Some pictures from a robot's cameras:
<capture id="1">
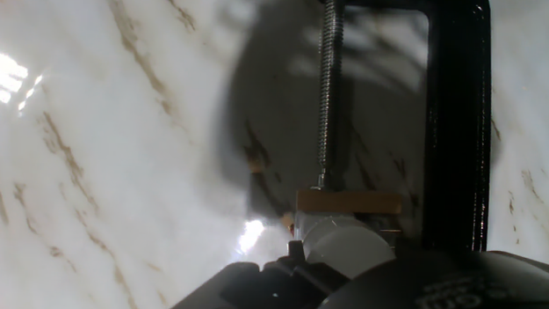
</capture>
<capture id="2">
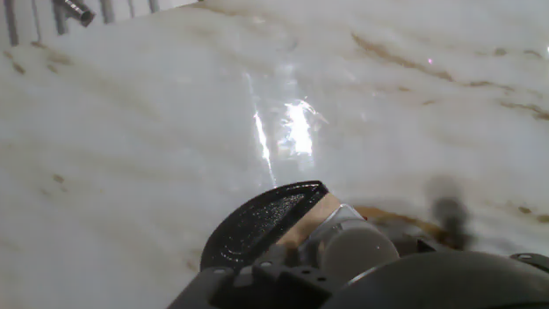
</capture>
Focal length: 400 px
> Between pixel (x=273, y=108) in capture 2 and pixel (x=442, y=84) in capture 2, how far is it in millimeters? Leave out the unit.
151
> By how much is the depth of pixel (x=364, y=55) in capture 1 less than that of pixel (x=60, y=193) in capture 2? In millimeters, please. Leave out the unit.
57
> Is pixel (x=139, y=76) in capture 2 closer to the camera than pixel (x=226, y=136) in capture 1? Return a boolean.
False
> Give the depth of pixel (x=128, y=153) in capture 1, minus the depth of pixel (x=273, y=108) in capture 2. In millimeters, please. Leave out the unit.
-48
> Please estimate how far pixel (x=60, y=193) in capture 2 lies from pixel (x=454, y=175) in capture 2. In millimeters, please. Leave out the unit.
356
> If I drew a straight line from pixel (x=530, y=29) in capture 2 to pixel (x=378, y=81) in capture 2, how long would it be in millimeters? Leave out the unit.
140
